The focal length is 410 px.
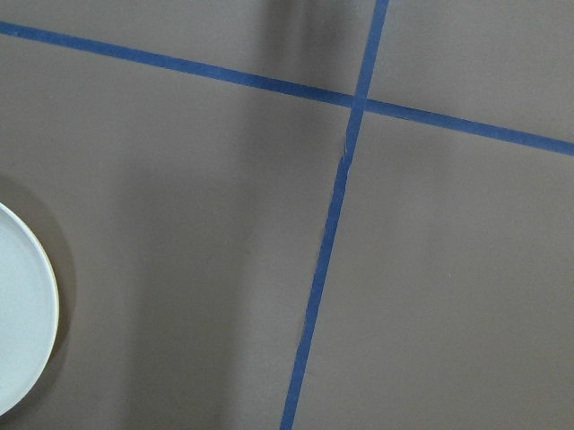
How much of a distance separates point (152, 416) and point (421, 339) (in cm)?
23.5

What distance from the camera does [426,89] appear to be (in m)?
0.335

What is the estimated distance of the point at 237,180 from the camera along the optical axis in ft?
1.120

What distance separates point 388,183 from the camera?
0.339m

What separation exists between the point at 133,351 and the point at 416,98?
0.315 m

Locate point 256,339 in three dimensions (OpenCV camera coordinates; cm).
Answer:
(-2.6, 10.6, 34.7)

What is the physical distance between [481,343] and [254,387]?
19.2 centimetres

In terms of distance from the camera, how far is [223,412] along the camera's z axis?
1.149 feet

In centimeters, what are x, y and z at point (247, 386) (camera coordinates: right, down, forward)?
(-3.4, 14.6, 34.9)

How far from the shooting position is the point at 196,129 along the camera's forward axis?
34.0 cm

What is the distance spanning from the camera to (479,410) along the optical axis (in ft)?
1.133

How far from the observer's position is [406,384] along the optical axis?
0.346 m

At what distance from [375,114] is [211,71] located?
0.138 m

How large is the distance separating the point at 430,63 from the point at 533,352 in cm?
25.3

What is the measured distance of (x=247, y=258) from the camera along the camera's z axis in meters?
0.344

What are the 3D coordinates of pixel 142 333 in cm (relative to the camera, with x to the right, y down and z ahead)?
(-12.3, 10.1, 34.9)

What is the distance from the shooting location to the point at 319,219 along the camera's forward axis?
341 millimetres

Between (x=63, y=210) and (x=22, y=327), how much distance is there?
0.103 m
